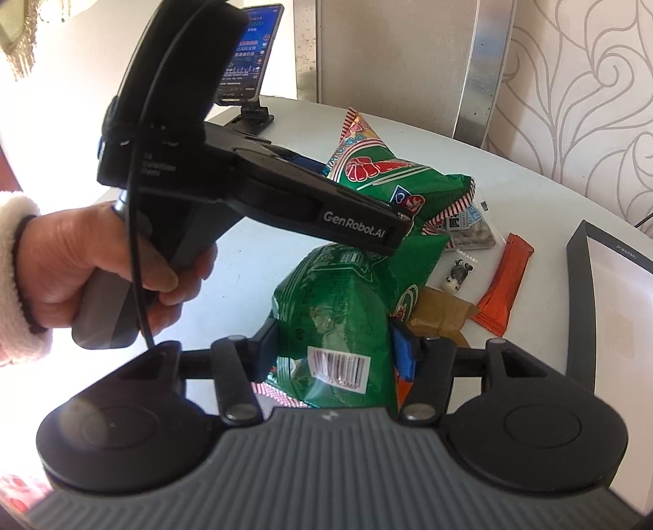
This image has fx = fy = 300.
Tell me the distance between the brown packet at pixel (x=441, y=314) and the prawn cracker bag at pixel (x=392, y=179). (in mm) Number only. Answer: 95
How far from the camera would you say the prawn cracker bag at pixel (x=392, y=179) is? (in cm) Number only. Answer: 19.6
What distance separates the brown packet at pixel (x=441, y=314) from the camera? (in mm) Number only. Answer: 189
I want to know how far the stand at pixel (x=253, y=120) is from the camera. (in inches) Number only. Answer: 16.7
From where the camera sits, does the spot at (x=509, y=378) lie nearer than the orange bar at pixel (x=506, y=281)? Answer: yep
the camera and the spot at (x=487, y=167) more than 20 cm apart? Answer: yep
